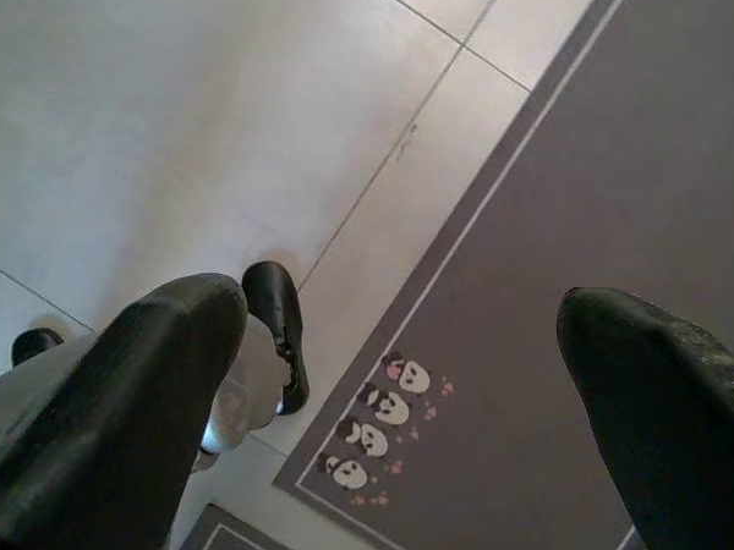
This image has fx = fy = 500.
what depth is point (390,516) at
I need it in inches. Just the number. 25.9
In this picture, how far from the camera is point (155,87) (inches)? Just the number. 23.4
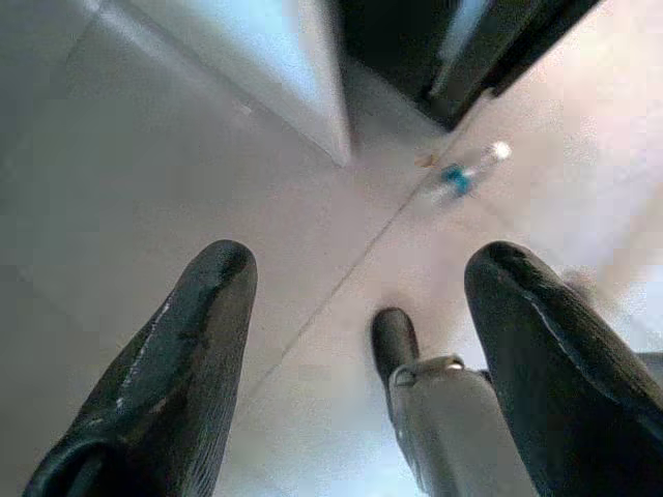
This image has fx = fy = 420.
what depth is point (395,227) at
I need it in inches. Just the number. 25.5
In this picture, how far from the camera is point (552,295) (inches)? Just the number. 2.9
